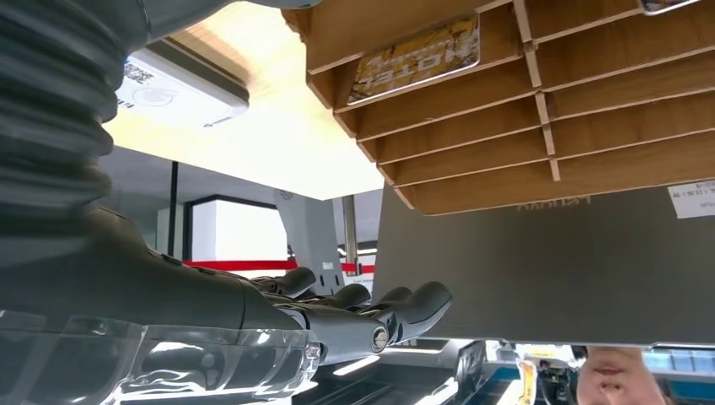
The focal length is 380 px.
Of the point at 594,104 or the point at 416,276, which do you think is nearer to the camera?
the point at 594,104

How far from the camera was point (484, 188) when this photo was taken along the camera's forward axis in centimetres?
25.6

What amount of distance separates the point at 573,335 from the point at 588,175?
0.442 feet

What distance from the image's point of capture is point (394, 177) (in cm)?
25.6

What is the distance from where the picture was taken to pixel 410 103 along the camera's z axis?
20.7cm

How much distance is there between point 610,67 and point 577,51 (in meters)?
0.02

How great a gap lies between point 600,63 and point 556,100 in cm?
2.9

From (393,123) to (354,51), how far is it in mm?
50

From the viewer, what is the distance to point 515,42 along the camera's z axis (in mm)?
159

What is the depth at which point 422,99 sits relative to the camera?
8.02 inches

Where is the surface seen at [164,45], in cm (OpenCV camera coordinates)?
(-13.1, -10.5, 25.5)

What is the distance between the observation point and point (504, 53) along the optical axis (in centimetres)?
16.0

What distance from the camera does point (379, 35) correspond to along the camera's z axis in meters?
0.17

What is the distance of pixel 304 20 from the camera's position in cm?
18.9

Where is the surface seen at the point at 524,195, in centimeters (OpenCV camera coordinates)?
(10.8, -0.3, 24.2)

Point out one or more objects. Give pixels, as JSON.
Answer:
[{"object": "gold-printed room key card", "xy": [415, 57]}]
